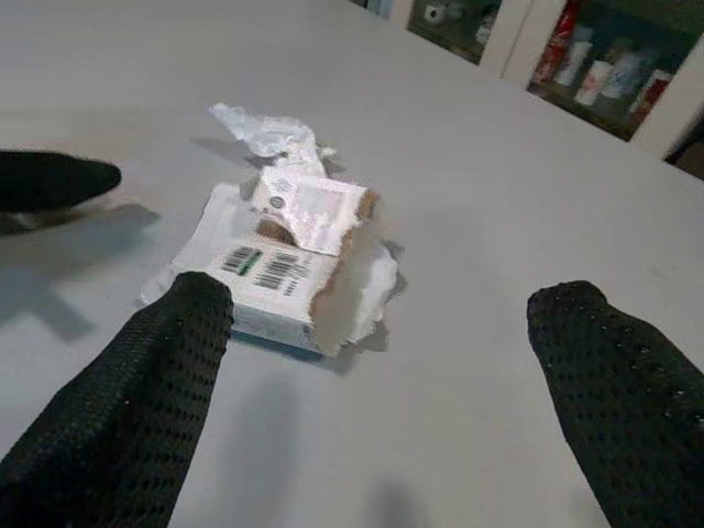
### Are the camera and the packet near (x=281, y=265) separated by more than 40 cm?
No.

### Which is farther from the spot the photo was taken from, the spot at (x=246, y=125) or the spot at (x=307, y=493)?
spot at (x=246, y=125)

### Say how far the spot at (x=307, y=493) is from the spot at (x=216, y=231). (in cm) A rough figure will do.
15

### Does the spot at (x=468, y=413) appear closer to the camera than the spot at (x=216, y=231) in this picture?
Yes.

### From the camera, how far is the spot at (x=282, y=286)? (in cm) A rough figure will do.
21

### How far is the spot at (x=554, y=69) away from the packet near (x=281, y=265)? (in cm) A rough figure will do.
98

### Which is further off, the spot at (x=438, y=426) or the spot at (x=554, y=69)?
spot at (x=554, y=69)

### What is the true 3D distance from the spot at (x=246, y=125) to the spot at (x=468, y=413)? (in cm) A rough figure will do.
24

